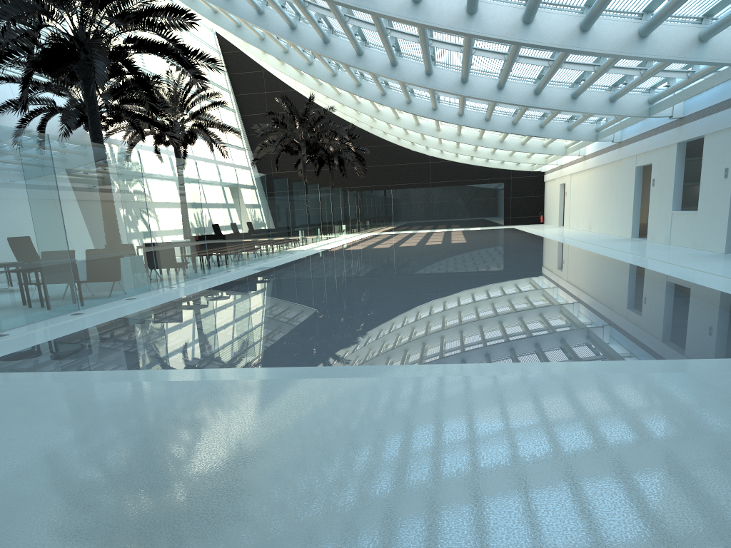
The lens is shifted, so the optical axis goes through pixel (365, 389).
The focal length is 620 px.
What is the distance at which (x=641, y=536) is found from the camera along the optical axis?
2.41m

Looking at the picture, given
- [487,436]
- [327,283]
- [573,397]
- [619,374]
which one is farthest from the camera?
[327,283]

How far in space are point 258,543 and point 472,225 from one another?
39600 mm

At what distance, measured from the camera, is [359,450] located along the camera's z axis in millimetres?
3450

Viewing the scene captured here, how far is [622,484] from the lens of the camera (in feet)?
9.40

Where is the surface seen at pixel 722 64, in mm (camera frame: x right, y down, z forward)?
(5967, -5444, 10415)

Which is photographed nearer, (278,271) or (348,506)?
(348,506)

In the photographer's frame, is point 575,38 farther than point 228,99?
No

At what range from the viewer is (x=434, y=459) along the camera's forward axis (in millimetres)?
3276

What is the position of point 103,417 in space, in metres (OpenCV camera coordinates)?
(-1.82, 0.19, 4.32)

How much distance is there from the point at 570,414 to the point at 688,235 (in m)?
14.4

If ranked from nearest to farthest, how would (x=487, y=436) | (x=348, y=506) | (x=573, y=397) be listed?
(x=348, y=506) → (x=487, y=436) → (x=573, y=397)

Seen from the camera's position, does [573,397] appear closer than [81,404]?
Yes

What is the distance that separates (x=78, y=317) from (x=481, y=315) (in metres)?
5.94

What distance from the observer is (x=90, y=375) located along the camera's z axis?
18.7 feet

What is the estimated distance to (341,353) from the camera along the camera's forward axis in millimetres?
6098

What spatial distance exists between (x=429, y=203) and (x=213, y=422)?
125 feet

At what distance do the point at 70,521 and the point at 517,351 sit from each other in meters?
4.17

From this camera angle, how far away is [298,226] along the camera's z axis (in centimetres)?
2441

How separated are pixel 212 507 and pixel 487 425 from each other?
67.4 inches

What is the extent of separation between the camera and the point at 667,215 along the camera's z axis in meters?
17.2

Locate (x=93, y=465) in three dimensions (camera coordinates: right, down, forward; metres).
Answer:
(-1.51, 0.42, 3.44)

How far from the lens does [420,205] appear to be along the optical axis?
3988 centimetres
